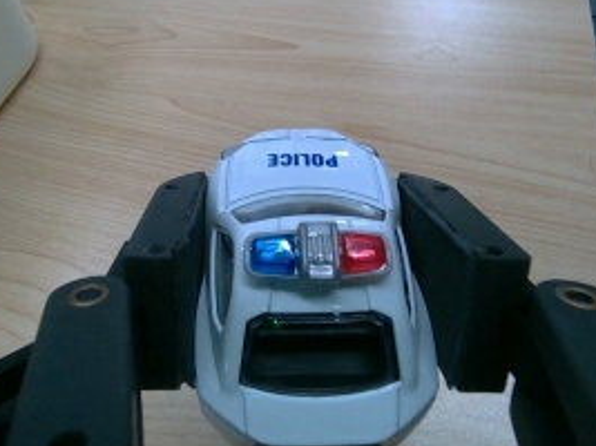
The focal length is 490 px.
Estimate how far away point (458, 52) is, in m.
0.254
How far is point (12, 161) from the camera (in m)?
0.242
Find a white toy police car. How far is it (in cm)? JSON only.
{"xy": [318, 371], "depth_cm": 7.3}
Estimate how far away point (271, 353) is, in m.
0.076
